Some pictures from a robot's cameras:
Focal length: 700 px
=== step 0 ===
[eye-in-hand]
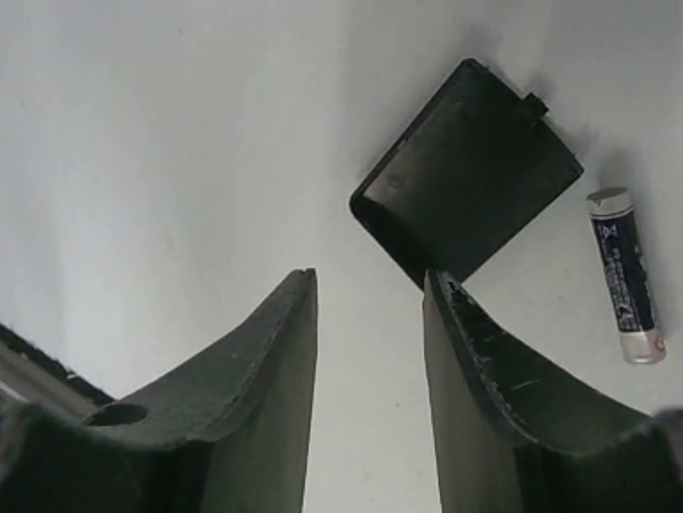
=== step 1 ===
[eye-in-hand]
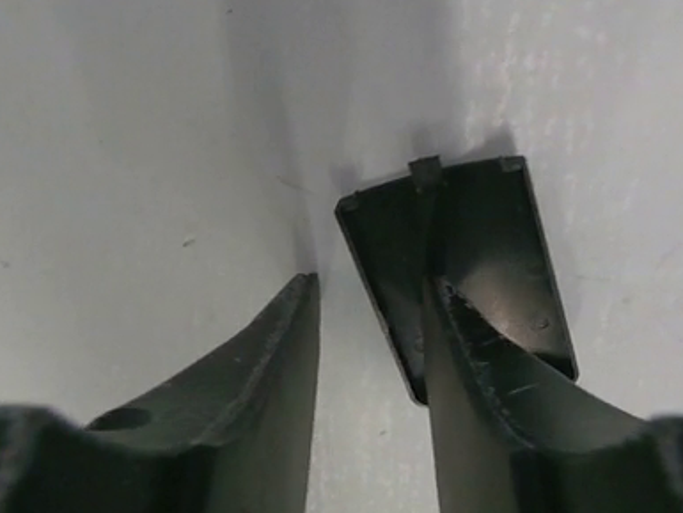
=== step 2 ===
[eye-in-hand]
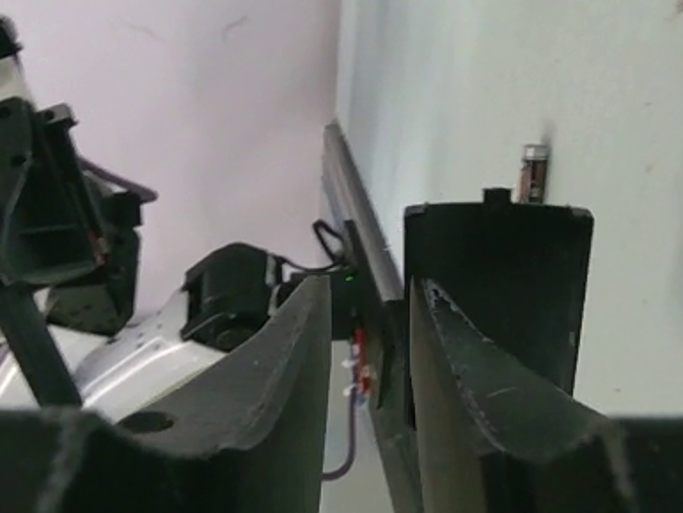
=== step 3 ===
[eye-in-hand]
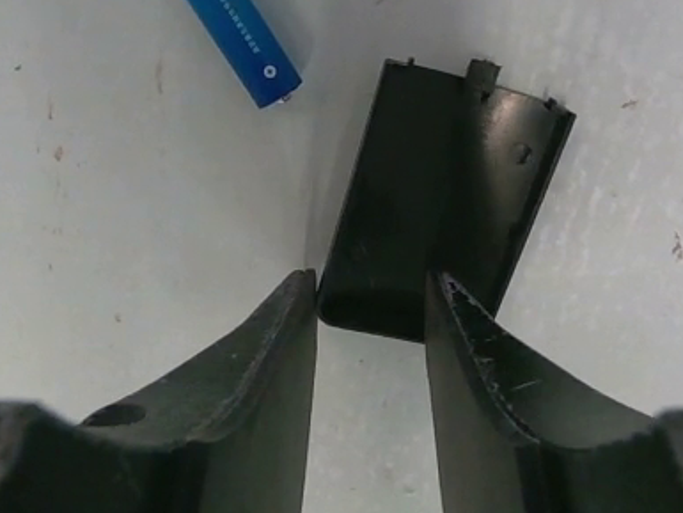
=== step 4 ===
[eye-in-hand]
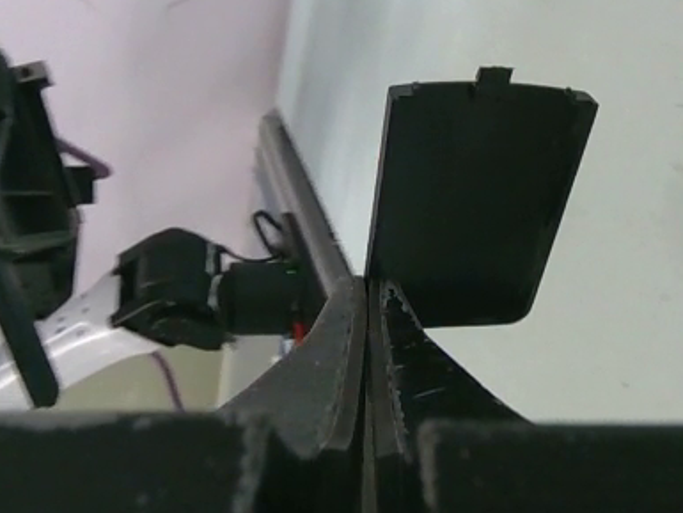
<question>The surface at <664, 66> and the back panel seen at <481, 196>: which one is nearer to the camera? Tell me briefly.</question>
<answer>The back panel seen at <481, 196>, I think.</answer>
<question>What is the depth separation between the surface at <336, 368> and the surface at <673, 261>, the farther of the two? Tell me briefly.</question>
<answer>My estimate is 0.115 meters.</answer>
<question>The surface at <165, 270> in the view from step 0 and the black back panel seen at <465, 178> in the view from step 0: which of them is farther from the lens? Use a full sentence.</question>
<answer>The surface at <165, 270> in the view from step 0 is further.</answer>
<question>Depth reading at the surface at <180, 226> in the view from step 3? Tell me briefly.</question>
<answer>0.156 meters, roughly.</answer>
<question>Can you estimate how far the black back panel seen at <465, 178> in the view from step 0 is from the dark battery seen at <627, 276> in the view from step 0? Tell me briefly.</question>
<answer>approx 0.046 meters</answer>
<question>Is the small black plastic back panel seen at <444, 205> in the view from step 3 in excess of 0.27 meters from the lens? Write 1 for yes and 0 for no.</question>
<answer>0</answer>
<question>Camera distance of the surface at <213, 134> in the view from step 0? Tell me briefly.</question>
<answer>About 0.224 meters from the camera.</answer>
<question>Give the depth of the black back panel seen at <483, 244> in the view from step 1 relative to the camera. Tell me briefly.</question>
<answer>Close to 0.142 meters.</answer>
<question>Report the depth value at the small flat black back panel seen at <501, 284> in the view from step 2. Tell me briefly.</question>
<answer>Estimated at 0.150 meters.</answer>
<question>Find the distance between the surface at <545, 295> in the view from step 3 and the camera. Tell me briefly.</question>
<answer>0.154 meters, roughly.</answer>
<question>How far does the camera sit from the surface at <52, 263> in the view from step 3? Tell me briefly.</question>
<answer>0.163 meters, roughly.</answer>
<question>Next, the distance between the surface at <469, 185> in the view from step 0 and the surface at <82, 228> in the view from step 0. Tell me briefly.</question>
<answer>The distance is about 0.174 meters.</answer>
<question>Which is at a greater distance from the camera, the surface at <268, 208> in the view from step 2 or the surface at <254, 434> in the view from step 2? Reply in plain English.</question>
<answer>The surface at <268, 208> in the view from step 2, I'd say.</answer>
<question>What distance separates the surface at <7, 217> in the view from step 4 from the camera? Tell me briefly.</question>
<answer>Close to 0.295 meters.</answer>
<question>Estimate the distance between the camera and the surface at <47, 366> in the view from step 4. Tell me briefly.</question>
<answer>It's roughly 0.302 meters from the lens.</answer>
